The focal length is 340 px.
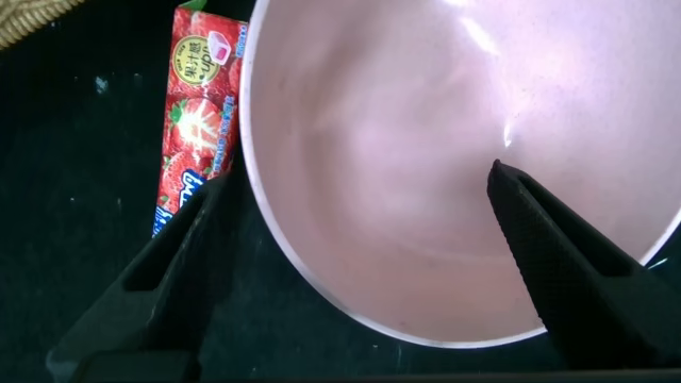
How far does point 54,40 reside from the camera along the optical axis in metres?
0.136

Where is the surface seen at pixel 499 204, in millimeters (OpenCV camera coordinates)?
(53, 5, 110)

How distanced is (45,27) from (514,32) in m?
0.189

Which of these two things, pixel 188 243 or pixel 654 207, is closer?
pixel 188 243

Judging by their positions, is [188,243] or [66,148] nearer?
[188,243]

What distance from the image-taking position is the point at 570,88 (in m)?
0.137

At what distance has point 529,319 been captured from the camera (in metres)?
0.113

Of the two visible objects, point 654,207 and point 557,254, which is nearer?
point 557,254

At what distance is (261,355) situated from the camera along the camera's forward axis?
17.9 cm

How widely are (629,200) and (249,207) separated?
0.494 ft

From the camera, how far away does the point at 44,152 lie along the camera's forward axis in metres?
0.144

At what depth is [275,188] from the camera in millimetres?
103

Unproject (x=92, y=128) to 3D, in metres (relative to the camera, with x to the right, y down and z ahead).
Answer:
(-0.102, -0.026, 0.144)

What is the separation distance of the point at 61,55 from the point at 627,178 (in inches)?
8.74

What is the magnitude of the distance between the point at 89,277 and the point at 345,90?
0.470 feet

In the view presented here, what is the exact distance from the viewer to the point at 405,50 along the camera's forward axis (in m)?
0.145

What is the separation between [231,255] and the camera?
0.165m

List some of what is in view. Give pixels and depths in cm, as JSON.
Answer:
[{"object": "bowl", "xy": [427, 149], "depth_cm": 15.4}, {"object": "red candy stick pack", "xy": [197, 106], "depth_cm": 13.2}]
